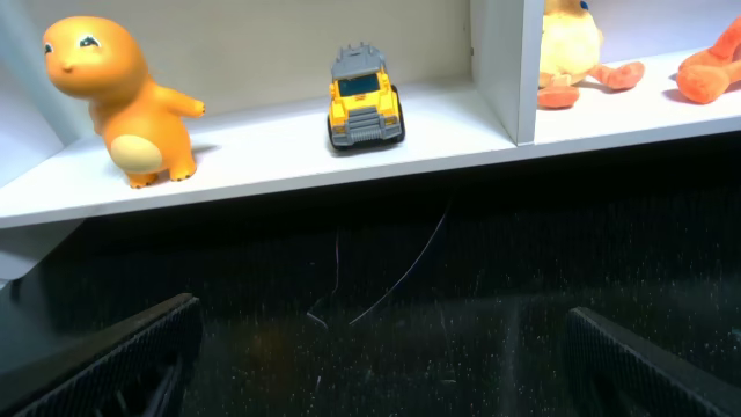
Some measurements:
Jaw opening for the yellow toy truck at x=365, y=97? No need to be exact.

about 6 cm

How much distance separates the camera from the yellow toy truck at x=365, y=97? No need to be exact.

about 31 cm

What distance is the orange dinosaur toy at x=117, y=97 from the camera at? No need to be exact.

about 29 cm

